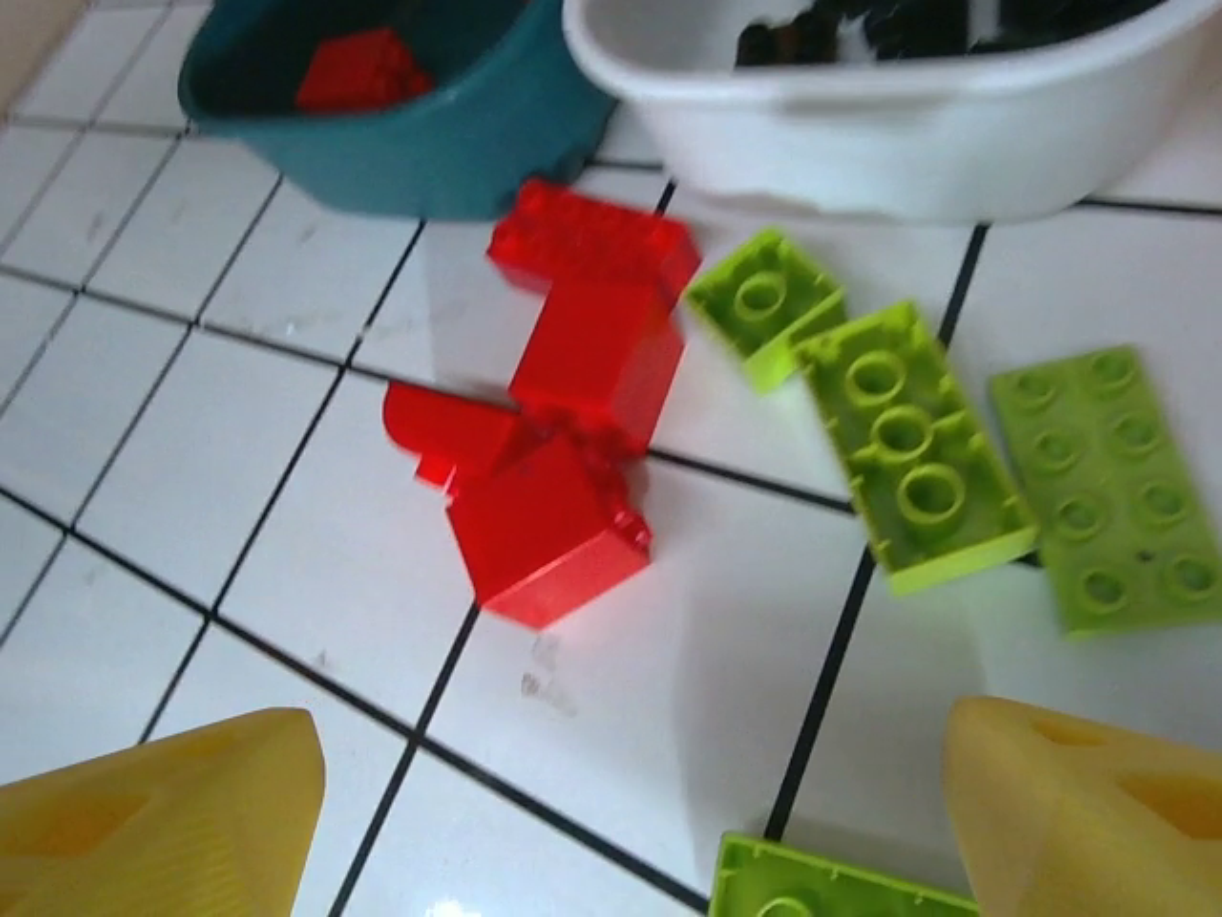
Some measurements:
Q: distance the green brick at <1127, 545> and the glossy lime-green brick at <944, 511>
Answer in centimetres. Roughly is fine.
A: 4
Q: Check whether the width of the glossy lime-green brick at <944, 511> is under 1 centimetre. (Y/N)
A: N.
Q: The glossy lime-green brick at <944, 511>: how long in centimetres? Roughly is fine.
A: 7
